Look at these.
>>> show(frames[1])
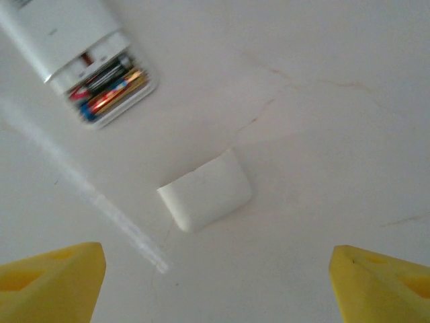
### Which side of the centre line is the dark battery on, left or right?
left

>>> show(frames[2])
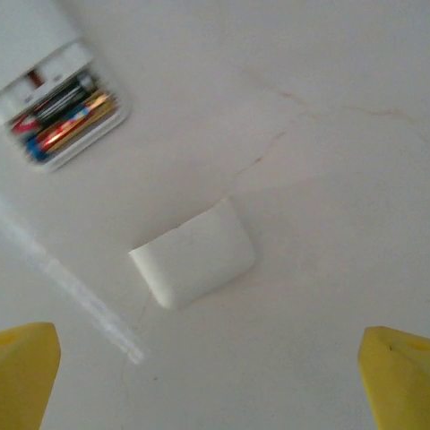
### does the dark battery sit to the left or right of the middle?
left

